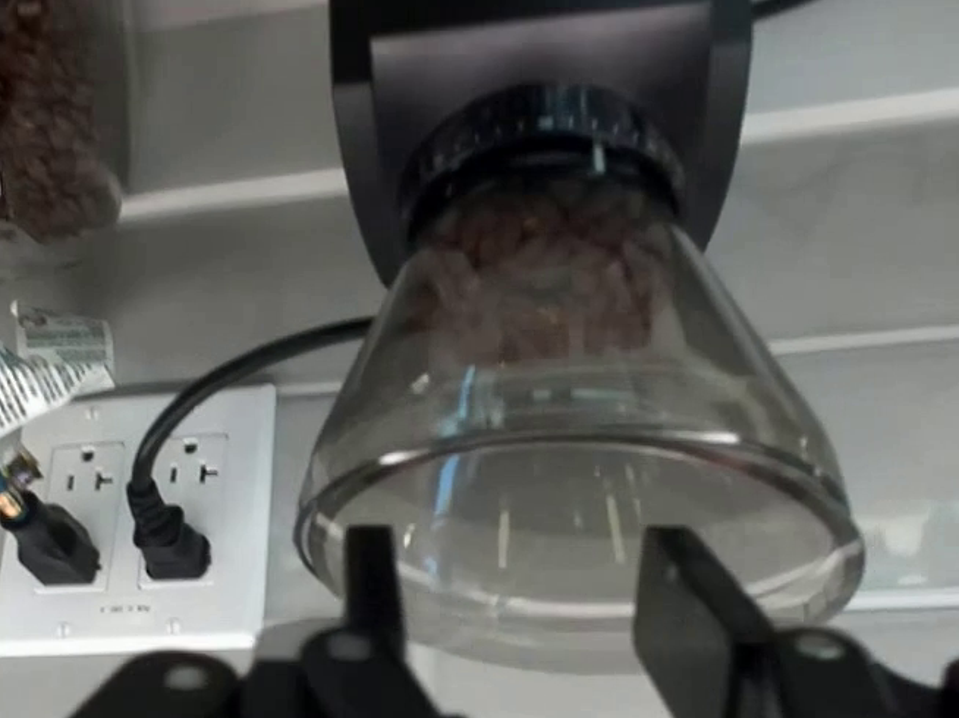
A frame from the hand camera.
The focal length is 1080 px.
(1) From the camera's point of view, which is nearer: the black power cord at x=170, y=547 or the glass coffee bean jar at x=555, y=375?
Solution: the glass coffee bean jar
